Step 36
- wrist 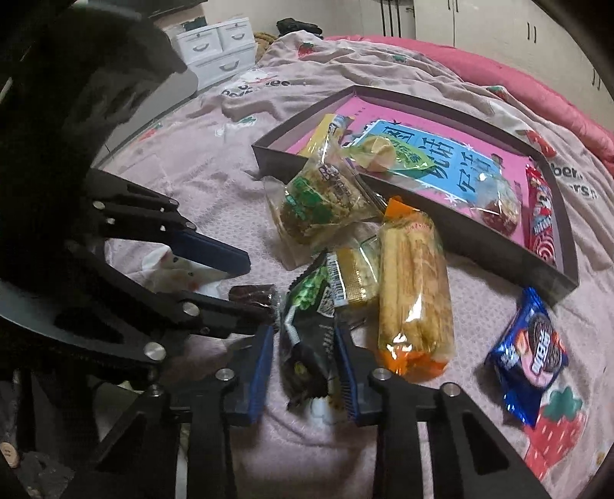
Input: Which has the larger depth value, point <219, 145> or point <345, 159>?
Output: point <219, 145>
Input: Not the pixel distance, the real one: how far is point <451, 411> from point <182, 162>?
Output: 13.8 inches
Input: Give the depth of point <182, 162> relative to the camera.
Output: 10.3 inches
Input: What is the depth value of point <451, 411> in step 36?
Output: 2.1 inches
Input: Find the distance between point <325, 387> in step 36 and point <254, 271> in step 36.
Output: 3.9 inches
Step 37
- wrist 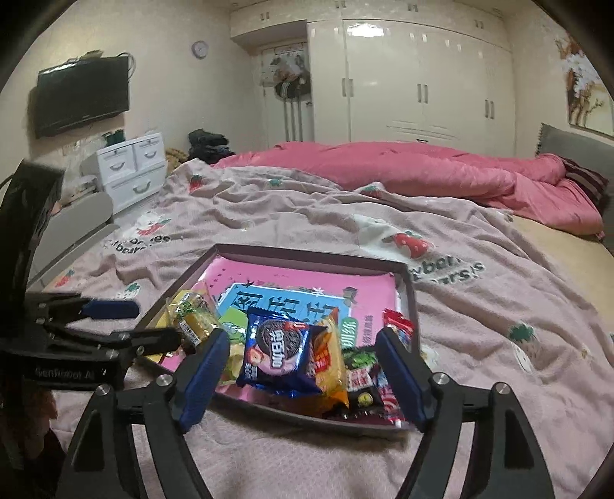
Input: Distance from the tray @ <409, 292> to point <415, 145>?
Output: 51.2 inches
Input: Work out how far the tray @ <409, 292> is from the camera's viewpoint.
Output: 10.7 inches
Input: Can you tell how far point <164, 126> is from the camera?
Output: 59.9 inches
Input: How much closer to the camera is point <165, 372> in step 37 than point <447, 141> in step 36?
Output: 1.2 inches
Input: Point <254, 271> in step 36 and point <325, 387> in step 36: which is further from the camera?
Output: point <254, 271> in step 36
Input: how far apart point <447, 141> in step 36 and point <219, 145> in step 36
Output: 11.3 inches
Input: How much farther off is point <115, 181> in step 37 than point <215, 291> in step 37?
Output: 26.6 inches
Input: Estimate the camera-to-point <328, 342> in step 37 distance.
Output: 7.3 inches
